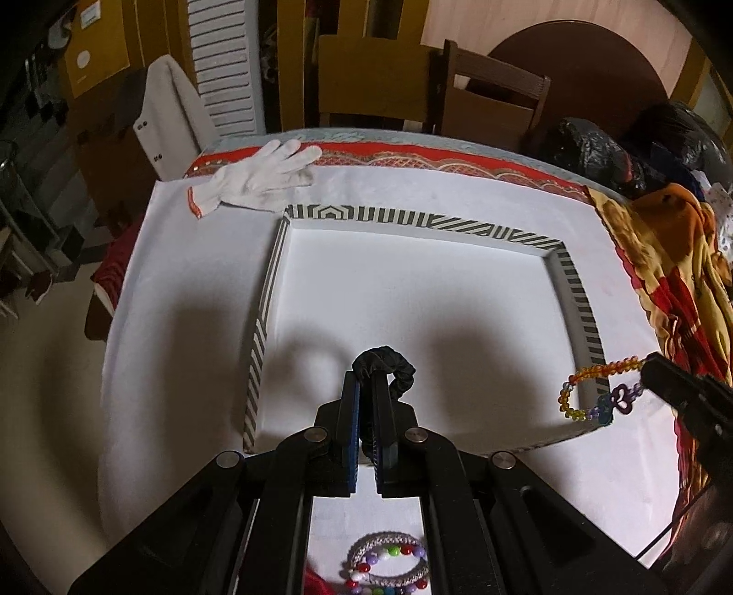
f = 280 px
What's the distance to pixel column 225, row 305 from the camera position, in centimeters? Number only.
24.4
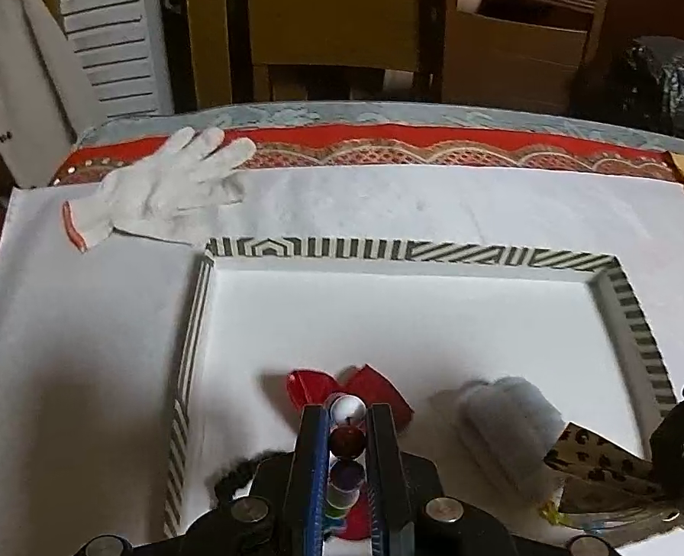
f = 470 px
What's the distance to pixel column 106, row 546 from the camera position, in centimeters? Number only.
6.7
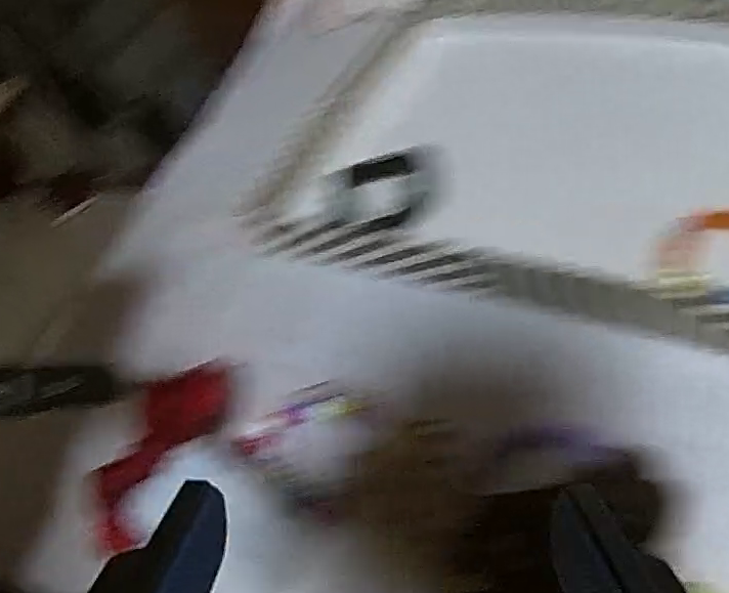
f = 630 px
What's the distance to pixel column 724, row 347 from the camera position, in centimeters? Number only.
21.7
